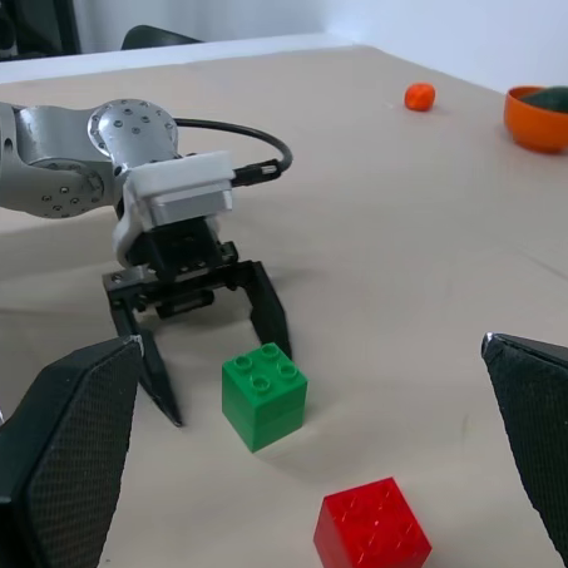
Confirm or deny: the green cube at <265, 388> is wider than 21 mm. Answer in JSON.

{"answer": true}

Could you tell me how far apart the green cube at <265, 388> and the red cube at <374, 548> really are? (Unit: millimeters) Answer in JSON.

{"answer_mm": 81}

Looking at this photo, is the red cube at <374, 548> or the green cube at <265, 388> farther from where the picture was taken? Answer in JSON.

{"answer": "green cube"}

